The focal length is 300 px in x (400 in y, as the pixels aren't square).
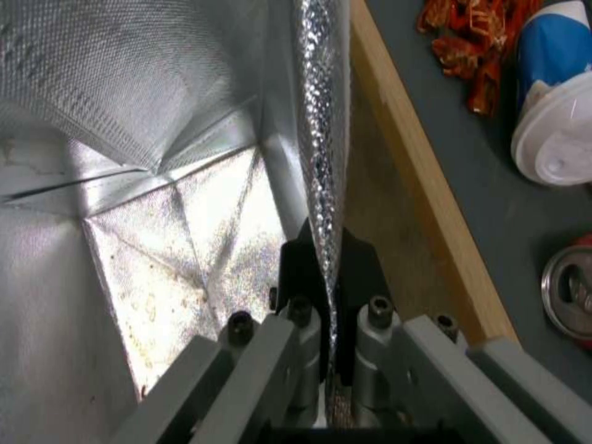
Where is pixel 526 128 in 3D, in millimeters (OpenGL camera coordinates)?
(180, 56, -230)

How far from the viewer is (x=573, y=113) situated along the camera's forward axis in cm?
20.9

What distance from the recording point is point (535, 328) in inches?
8.63

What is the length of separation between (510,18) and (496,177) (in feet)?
0.448

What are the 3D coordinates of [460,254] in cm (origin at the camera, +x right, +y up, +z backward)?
(12.5, -1.8, -22.5)

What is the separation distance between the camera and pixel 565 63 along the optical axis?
0.826 feet

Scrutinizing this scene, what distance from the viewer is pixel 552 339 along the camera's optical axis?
219 millimetres

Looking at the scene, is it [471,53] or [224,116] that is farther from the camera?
[471,53]

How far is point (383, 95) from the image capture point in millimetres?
259

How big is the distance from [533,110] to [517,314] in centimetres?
11.6

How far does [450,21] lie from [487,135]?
3.62 inches

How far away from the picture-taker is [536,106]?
8.73 inches

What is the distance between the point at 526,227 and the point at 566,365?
81mm

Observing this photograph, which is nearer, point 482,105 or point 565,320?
point 565,320

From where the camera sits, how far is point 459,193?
0.242 m

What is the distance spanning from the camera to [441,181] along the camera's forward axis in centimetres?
24.2

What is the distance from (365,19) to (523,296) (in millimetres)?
223

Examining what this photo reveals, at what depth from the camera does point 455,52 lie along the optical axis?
10.56 inches

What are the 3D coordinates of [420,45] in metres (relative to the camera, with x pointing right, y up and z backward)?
(0.119, 0.128, -0.284)
